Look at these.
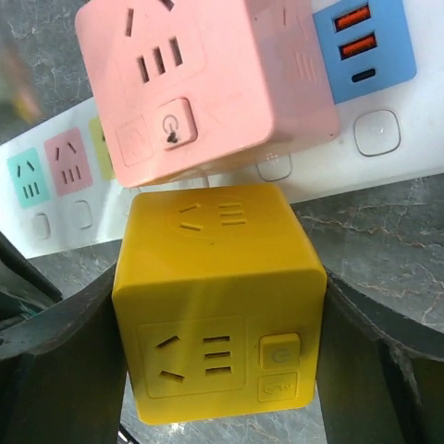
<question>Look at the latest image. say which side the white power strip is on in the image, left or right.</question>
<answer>right</answer>
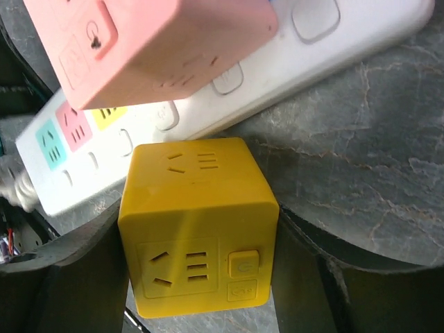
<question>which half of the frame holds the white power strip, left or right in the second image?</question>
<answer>left</answer>
